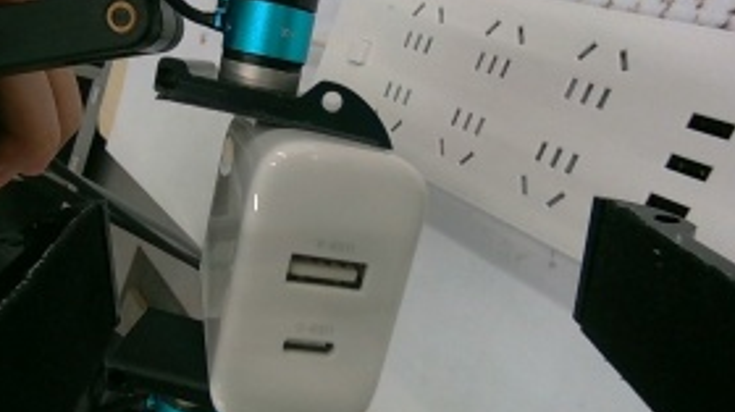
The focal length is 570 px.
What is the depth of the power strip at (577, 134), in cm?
20.7
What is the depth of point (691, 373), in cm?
9.3
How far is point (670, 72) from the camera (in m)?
0.19
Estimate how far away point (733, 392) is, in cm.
8.4
